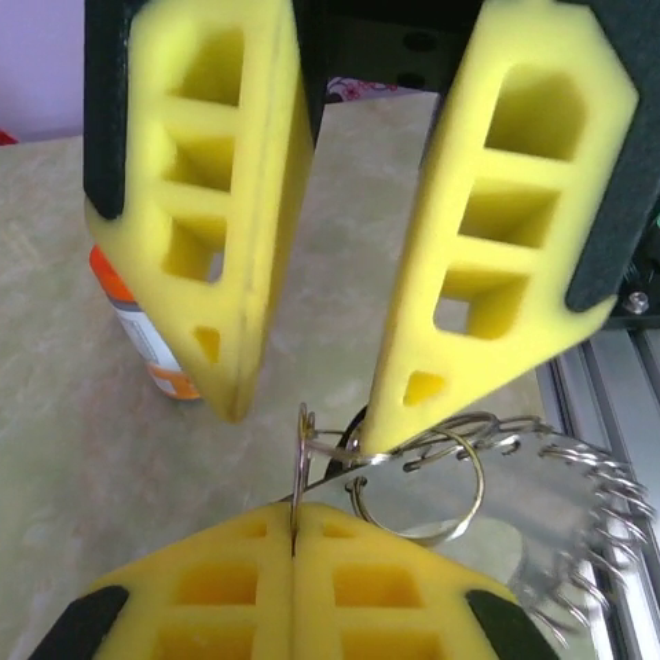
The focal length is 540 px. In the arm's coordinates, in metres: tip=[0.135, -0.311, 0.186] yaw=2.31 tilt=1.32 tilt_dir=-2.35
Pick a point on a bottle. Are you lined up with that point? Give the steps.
Bottle: at (164, 367)
Where the gripper would land if it went straight down: below the picture
Error right in the picture: about -0.106 m
Error up in the picture: about 0.164 m
Picture right, in the arm's axes = (cos(yaw), sin(yaw)) = (cos(2.31), sin(2.31)) = (-0.674, 0.739)
Picture up, in the arm's axes = (-sin(yaw), cos(yaw)) = (-0.739, -0.674)
Move = error right * picture right + error up * picture up = -0.106 * (-0.674, 0.739) + 0.164 * (-0.739, -0.674) = (-0.050, -0.189) m
Goal = tip + move = (0.135, -0.311) + (-0.050, -0.189) = (0.085, -0.500) m
Length of the move = sqrt((-0.050)^2 + (-0.189)^2) = 0.196 m
Lined up (within 0.02 m)? 0.196 >= 0.02, so no
